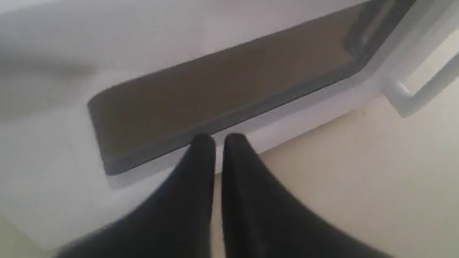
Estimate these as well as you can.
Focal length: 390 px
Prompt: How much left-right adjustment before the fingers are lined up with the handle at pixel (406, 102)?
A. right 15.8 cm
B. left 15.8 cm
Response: A

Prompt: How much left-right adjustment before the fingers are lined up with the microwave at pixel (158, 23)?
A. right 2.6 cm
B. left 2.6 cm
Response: B

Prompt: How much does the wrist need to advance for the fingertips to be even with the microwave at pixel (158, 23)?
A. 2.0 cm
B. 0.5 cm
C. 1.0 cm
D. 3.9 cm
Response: D

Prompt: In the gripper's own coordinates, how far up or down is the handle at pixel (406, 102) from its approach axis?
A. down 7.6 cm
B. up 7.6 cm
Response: A

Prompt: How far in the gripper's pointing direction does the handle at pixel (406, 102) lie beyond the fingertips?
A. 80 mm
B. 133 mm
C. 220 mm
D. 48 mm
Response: C

